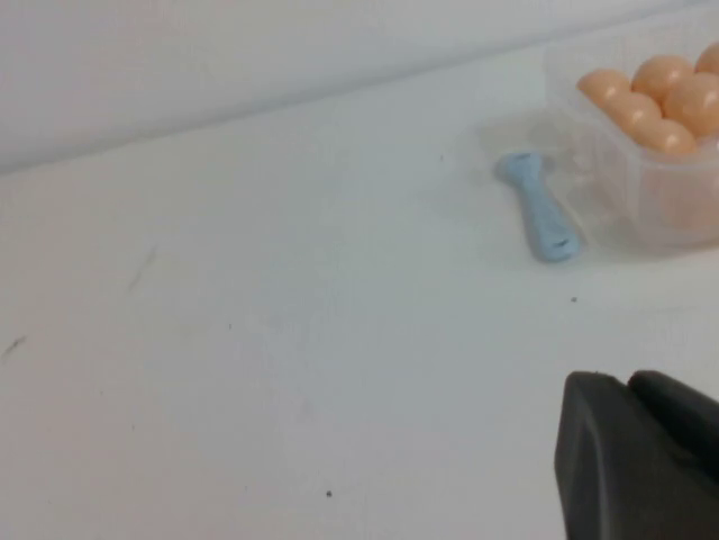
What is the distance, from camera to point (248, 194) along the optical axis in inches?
25.62

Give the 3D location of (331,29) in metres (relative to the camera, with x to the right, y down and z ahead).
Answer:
(-0.035, -0.291, 0.811)

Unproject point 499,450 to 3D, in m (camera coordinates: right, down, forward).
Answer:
(0.063, 0.079, 0.313)

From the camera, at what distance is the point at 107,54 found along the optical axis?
0.80 meters

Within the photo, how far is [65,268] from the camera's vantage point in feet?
2.02

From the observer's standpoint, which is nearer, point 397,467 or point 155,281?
point 397,467

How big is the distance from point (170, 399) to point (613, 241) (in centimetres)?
28.9

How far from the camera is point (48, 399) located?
0.45 metres

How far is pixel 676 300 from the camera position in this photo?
1.202 ft

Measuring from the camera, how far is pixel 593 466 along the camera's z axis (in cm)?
9.8

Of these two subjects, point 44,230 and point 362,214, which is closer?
point 362,214

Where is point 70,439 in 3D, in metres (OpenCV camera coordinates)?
(-0.171, 0.096, 0.405)

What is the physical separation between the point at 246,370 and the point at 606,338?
207 mm

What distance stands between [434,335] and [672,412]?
299 mm

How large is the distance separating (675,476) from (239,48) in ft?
2.66

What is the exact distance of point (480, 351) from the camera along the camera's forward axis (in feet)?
1.23

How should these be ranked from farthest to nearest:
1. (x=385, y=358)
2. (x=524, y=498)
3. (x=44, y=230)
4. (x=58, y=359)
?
1. (x=44, y=230)
2. (x=58, y=359)
3. (x=385, y=358)
4. (x=524, y=498)

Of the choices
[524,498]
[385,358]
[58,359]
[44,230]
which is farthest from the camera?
[44,230]

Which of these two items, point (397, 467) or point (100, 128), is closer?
point (397, 467)

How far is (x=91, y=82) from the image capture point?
0.81m

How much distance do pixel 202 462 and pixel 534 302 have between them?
0.20m

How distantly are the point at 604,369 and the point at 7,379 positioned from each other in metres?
0.40

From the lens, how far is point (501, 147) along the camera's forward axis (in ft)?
1.94
